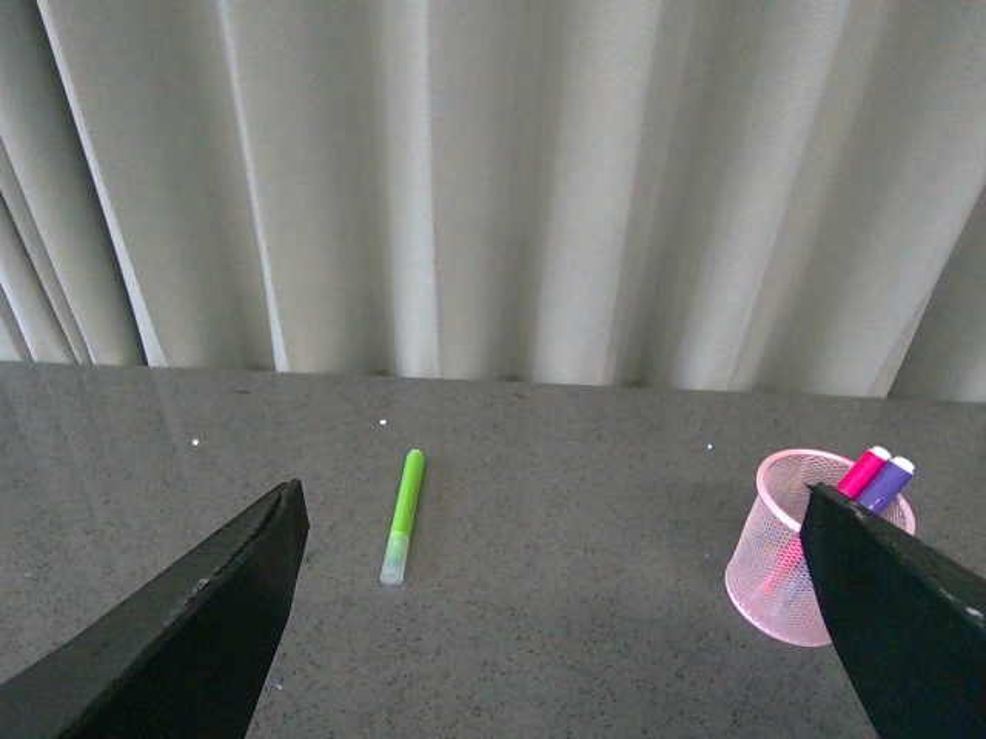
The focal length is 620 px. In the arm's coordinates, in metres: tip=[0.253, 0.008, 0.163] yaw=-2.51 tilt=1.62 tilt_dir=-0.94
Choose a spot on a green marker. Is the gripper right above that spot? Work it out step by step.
Green marker: at (392, 576)
Going straight down, the gripper lands: below the picture
Gap right in the picture ≈ -0.073 m
Gap up in the picture ≈ 0.238 m
Picture right, in the arm's axes = (cos(yaw), sin(yaw)) = (cos(-2.51), sin(-2.51)) = (-0.807, -0.590)
Picture up, in the arm's axes = (-sin(yaw), cos(yaw)) = (0.590, -0.807)
Move = gap right × picture right + gap up × picture up = -0.073 × (-0.807, -0.590) + 0.238 × (0.590, -0.807) = (0.199, -0.149) m
Target = tip + move = (0.253, 0.008) + (0.199, -0.149) = (0.452, -0.141) m
Distance to move = √(0.199² + (-0.149)²) = 0.249 m
Lined up (within 0.02 m)? 0.249 ≥ 0.02, so no
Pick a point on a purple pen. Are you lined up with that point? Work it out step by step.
Purple pen: at (895, 476)
Going straight down, the gripper lands: below the picture
Gap right in the picture ≈ 0.221 m
Gap up in the picture ≈ 0.199 m
Picture right, in the arm's axes = (cos(yaw), sin(yaw)) = (cos(-2.51), sin(-2.51)) = (-0.807, -0.590)
Picture up, in the arm's axes = (-sin(yaw), cos(yaw)) = (0.590, -0.807)
Move = gap right × picture right + gap up × picture up = 0.221 × (-0.807, -0.590) + 0.199 × (0.590, -0.807) = (-0.061, -0.291) m
Target = tip + move = (0.253, 0.008) + (-0.061, -0.291) = (0.192, -0.283) m
Distance to move = √((-0.061)² + (-0.291)²) = 0.297 m
Lined up (within 0.02 m)? 0.297 ≥ 0.02, so no
